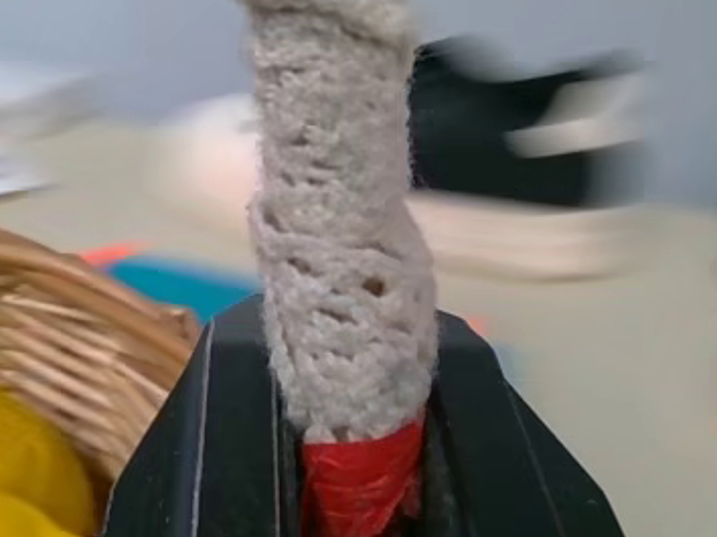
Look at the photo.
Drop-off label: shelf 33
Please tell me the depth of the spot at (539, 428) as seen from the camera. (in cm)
Approximately 6.9 centimetres.

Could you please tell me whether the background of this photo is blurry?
Yes, it is.

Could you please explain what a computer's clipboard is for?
It temporarily holds copied or cut content so that it can be pasted elsewhere.

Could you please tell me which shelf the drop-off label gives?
Shelf 33

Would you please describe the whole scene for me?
A whitish, knitted-looking object with a red section at its lower end is held upright between dark gripper fingers. Part of a woven basket with something yellow in it is at the lower left. Behind them is a pale surface with blurry black, white and blue items on it.

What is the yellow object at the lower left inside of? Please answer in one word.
Basket

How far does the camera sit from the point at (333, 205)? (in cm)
Its depth is about 6.3 centimetres.

